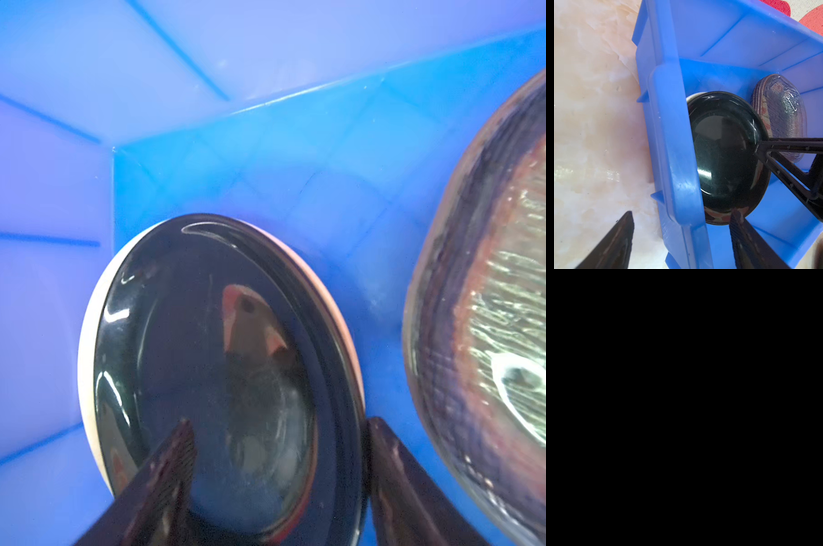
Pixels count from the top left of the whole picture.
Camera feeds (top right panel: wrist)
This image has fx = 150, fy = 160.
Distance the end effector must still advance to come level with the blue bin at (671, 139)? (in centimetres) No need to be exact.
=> 2 centimetres
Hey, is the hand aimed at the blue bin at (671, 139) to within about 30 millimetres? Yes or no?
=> no
